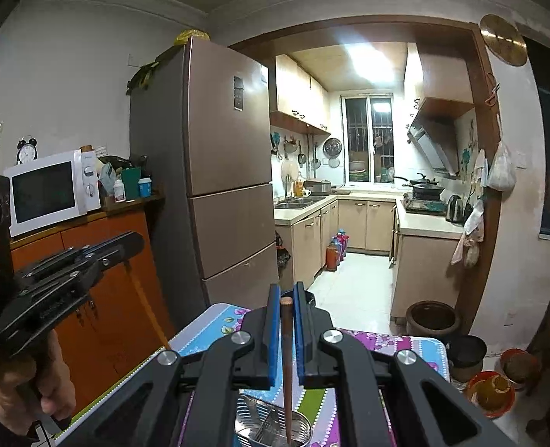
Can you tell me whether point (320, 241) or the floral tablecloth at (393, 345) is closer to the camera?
The floral tablecloth at (393, 345)
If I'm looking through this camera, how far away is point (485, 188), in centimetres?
Approx. 91 centimetres
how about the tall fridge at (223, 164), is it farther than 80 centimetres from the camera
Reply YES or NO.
YES
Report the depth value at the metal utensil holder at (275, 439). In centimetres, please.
Approx. 30 centimetres
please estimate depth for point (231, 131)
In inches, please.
Approx. 39 inches
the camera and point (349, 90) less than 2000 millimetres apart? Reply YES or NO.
NO
